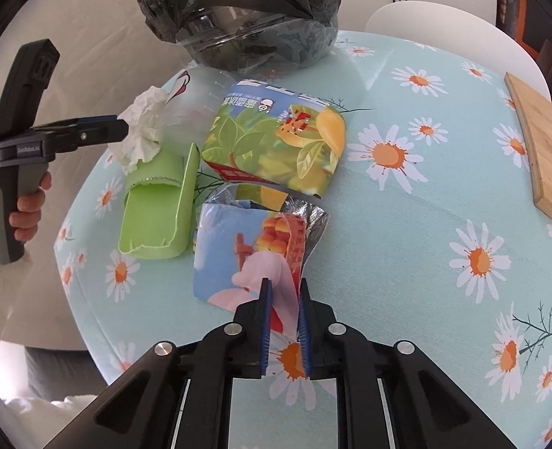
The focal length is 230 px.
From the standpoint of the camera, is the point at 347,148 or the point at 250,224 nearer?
the point at 250,224

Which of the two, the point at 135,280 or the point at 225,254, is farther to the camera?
the point at 135,280

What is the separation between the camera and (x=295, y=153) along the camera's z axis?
0.14m

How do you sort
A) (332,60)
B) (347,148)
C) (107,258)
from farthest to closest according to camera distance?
(332,60) > (107,258) > (347,148)

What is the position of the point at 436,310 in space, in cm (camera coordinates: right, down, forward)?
(9.5, 5.1, 10.3)

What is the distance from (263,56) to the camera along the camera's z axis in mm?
203

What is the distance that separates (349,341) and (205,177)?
17.8cm

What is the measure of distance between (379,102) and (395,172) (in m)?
0.09

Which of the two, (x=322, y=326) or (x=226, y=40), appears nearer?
(x=322, y=326)

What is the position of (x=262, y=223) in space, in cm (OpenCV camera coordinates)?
(-0.8, -0.1, 12.7)

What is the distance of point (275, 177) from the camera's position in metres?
0.14

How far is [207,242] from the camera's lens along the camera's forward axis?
134mm

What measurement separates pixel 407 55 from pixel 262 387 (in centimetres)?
39.7

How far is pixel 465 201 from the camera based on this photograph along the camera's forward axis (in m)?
0.12

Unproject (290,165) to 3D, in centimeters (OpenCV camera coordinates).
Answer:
(0.9, -3.7, 13.7)

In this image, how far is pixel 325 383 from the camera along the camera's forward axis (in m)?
0.11

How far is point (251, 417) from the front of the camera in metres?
0.11

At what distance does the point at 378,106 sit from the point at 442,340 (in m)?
0.20

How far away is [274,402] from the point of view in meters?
0.11

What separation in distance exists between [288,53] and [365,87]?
0.09m

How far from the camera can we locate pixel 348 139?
0.560 feet

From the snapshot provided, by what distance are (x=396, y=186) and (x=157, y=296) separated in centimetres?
20.3

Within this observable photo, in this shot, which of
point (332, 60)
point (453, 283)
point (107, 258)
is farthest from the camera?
point (332, 60)
